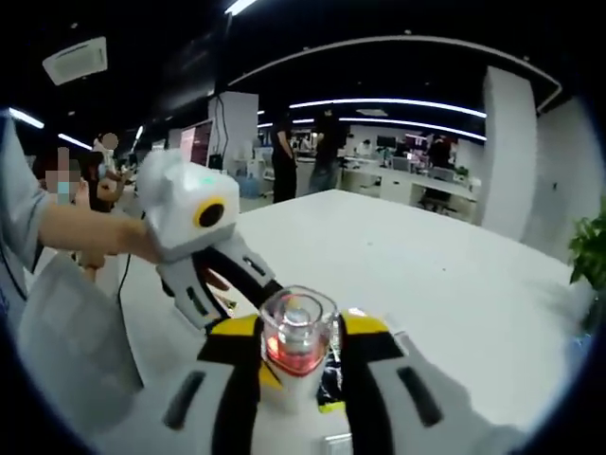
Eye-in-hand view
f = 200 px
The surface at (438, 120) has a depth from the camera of 355.8 cm.
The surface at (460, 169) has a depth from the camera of 360.2 cm.
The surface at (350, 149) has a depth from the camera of 498.1 cm.
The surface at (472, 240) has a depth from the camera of 56.1 cm.
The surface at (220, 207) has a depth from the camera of 13.8 cm.
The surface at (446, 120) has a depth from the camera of 341.8 cm.
